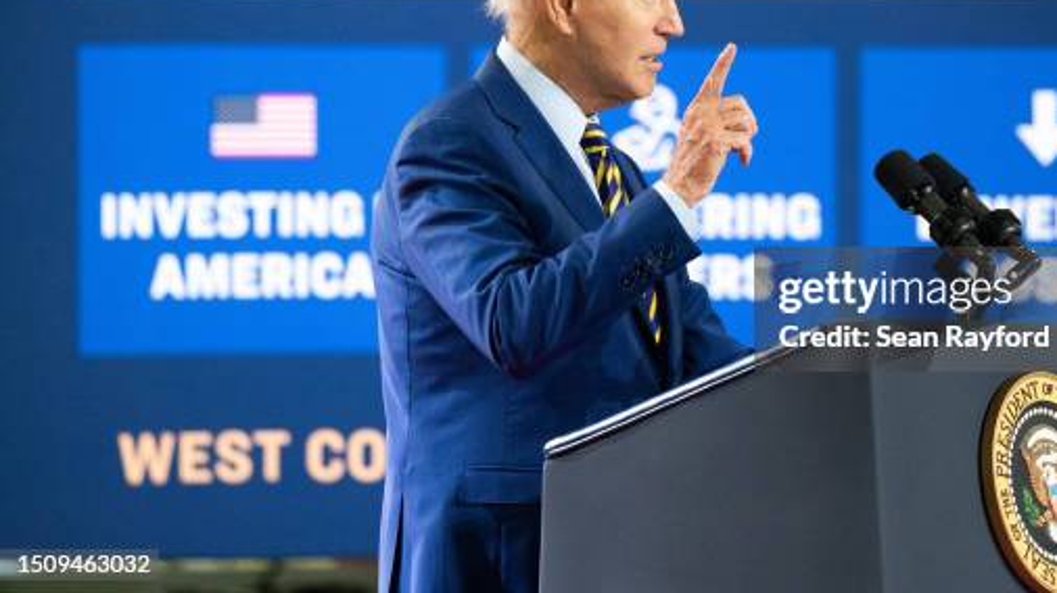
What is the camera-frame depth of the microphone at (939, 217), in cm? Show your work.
Opposite edges: (889, 151), (986, 276)
Real size across the view: about 15.8 cm
Apparent size = sqrt((986 - 889)^2 + (276 - 151)^2) = 158 px
Focal length: about 6520 px
Depth = focal length * real size / apparent size = 6520 * 15.8 / 158 = 652.0 cm
